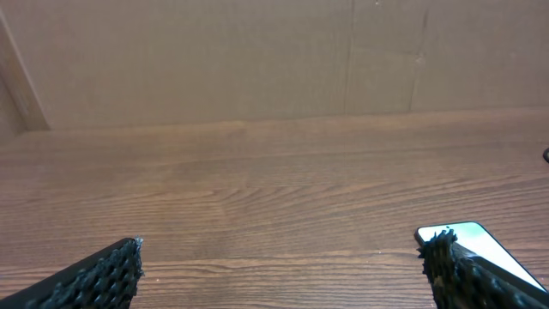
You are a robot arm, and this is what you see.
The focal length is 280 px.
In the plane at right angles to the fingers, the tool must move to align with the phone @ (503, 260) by 224 millimetres to the right and 138 millimetres down.
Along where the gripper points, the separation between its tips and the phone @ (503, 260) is 127 millimetres.
